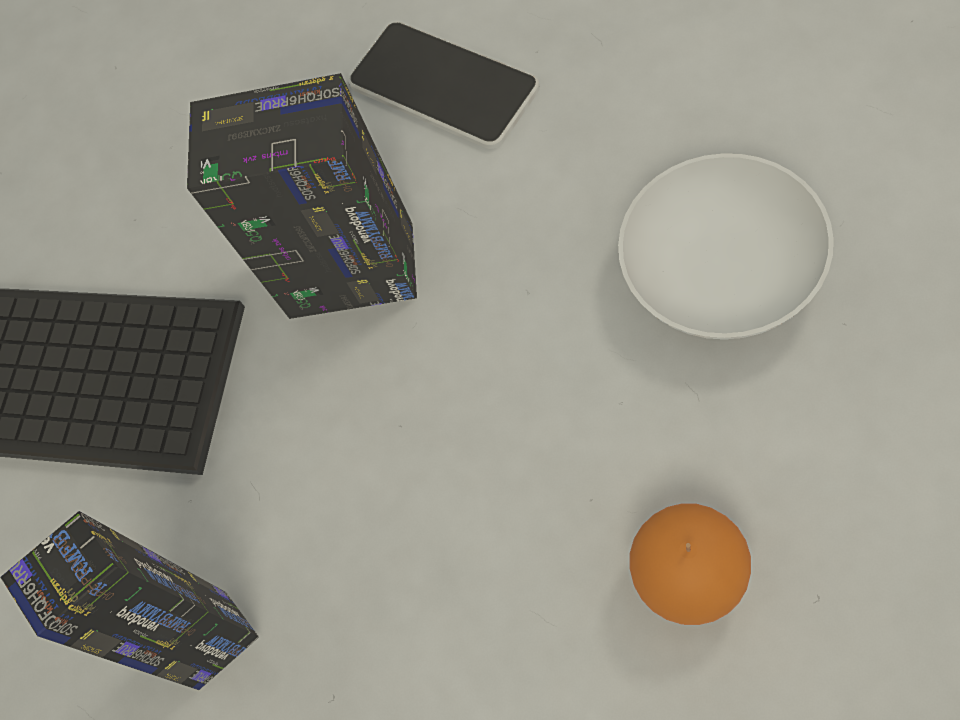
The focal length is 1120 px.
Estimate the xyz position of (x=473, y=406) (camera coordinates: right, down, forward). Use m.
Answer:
(-0.004, 0.031, 0.761)

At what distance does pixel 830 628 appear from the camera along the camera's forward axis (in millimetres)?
660

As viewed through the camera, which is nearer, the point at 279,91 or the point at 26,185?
the point at 279,91

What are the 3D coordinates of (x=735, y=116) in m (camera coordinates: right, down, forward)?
(0.185, -0.176, 0.814)

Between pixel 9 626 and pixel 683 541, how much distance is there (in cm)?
45.8

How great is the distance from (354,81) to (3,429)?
0.371 m

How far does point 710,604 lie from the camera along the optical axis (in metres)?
0.629

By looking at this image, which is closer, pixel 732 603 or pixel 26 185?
pixel 732 603

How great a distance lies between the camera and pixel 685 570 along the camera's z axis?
62.7 centimetres

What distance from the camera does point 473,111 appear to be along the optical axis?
850 millimetres

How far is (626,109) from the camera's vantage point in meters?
0.835

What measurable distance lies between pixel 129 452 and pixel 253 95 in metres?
0.269

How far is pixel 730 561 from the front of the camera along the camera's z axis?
0.629 metres

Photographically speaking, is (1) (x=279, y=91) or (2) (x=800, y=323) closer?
(1) (x=279, y=91)

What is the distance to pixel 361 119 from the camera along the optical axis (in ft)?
2.324

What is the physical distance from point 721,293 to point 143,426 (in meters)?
0.410

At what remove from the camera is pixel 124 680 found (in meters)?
0.730
